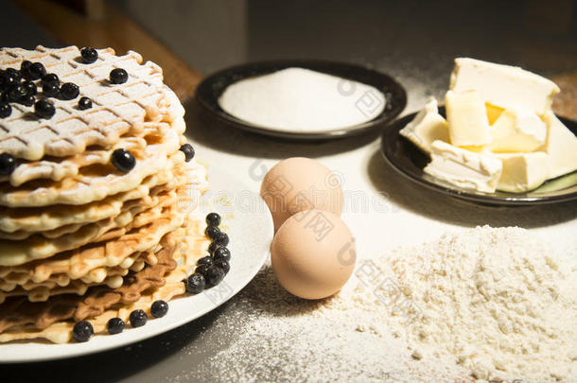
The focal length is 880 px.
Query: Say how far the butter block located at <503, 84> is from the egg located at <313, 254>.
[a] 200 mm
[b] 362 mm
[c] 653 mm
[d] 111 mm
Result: a
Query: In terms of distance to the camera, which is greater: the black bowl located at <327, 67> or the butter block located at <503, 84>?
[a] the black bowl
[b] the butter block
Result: a
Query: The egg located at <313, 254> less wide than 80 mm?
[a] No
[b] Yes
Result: b
